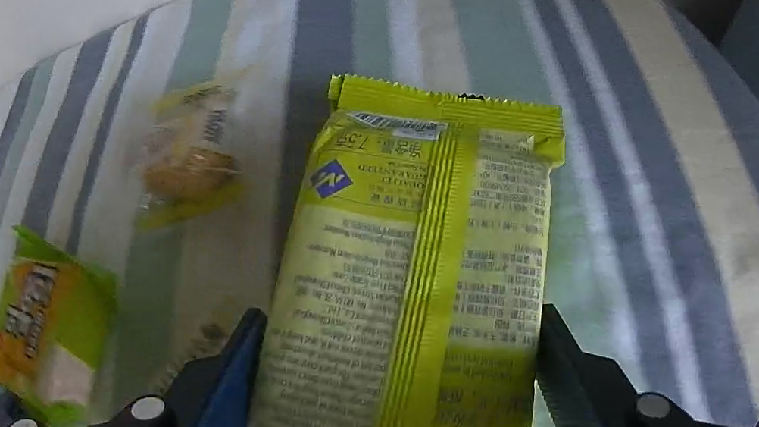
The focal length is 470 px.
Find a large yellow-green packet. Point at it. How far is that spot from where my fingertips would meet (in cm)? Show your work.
Where the fingertips would meet: pixel (404, 322), depth ≈ 12.9 cm
Large yellow-green packet: pixel (418, 285), depth ≈ 10.8 cm
Ahead = object depth − fingertip depth = 10.8 − 12.9 = -2.1 cm
Right of the fingertips ≈ 0.3 cm
Down from the fingertips ≈ -1.5 cm
Distance = √(ahead² + right² + down²) = √((-2.1)² + 0.3² + (-1.5)²) = 2.6 cm
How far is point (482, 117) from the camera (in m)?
0.14
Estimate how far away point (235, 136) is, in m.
0.20
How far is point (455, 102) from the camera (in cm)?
14.2
